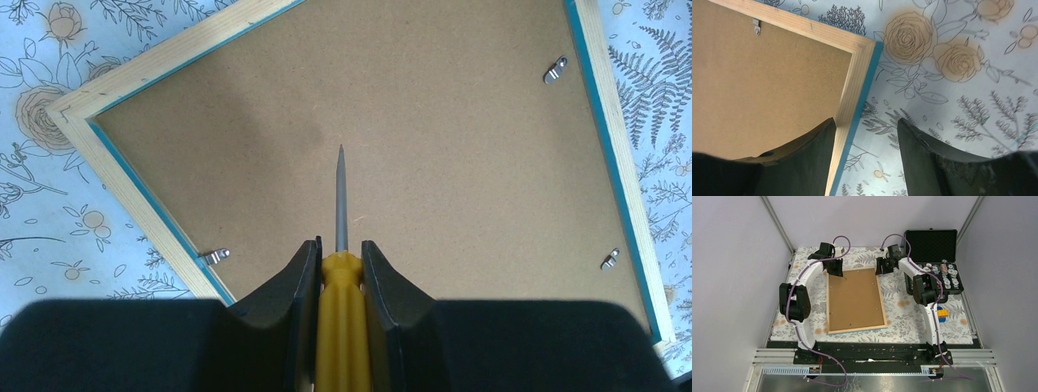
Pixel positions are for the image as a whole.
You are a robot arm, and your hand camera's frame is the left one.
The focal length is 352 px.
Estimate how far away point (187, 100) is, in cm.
22.0
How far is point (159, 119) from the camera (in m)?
0.220
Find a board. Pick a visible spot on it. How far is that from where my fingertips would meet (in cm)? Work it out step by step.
Where the fingertips would meet: pixel (342, 244), depth ≈ 14.9 cm
Board: pixel (392, 122), depth ≈ 24.4 cm
Forward = object depth − fingertip depth = 24.4 − 14.9 = 9.5 cm
Right of the fingertips ≈ 3.3 cm
Down from the fingertips ≈ -7.2 cm
Straight-line distance = √(forward² + right² + down²) = √(9.5² + 3.3² + (-7.2)²) = 12.4 cm
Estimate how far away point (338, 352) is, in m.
0.091
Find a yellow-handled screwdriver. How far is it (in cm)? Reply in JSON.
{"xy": [341, 294], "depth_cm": 10.6}
